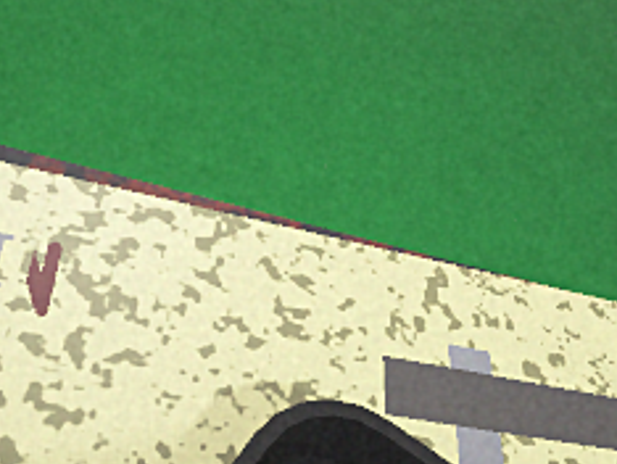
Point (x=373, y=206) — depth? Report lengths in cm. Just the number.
122.7
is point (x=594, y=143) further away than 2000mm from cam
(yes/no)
no
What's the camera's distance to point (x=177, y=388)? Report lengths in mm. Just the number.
239
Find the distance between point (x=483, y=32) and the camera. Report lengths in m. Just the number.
1.642
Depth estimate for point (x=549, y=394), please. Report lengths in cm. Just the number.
28.4
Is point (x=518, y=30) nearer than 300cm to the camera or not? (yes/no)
yes
